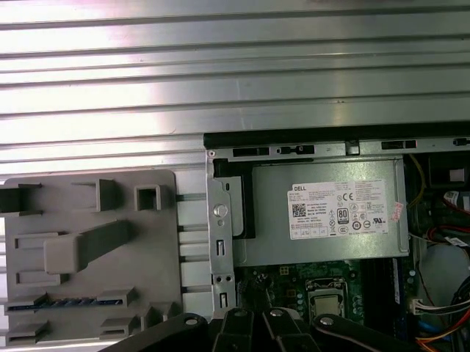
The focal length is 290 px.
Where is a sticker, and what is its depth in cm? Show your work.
Pixel: (325, 209)
Edge pixels: (289, 212), (385, 205)
Size in pixels = √((385 − 289)² + (212 − 205)²) = 96 px
True size ≈ 7.6 cm
Distance from the camera = focal length × true size / size in pixels = 290 × 7.6 / 96 = 23.0 cm
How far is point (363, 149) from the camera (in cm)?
21.7
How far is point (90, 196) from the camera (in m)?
0.368
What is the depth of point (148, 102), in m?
0.381
